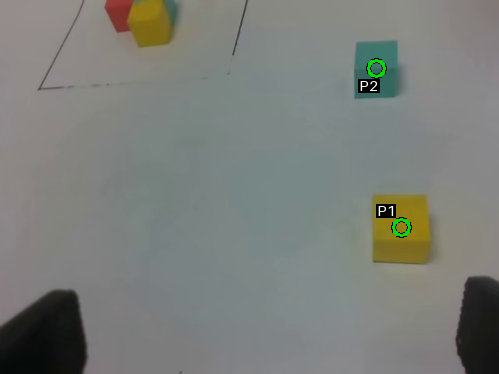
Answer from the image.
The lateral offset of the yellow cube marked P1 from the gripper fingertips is 110 millimeters right.
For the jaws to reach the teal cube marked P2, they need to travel 122 millimeters right, 6 millimeters up and 341 millimeters forward.
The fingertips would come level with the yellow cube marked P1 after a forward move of 198 millimeters.
